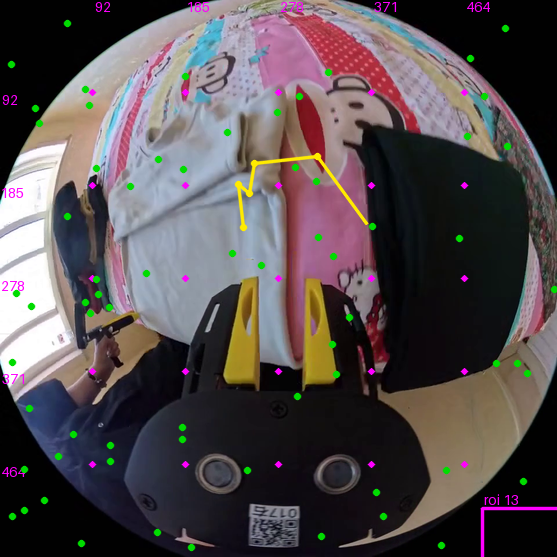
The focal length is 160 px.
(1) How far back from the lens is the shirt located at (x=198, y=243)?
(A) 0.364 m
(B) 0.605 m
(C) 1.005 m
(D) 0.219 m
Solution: D
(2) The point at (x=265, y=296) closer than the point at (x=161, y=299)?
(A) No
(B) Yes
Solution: B
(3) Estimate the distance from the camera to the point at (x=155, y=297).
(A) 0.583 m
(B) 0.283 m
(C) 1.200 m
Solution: B
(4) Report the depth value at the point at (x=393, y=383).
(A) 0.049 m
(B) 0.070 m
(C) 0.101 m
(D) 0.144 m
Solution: D
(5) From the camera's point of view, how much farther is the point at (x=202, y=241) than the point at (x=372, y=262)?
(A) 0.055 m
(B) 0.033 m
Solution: A
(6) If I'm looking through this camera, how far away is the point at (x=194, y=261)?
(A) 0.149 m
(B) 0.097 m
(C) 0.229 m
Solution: C
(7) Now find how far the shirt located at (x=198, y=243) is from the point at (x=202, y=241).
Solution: 0.011 m.
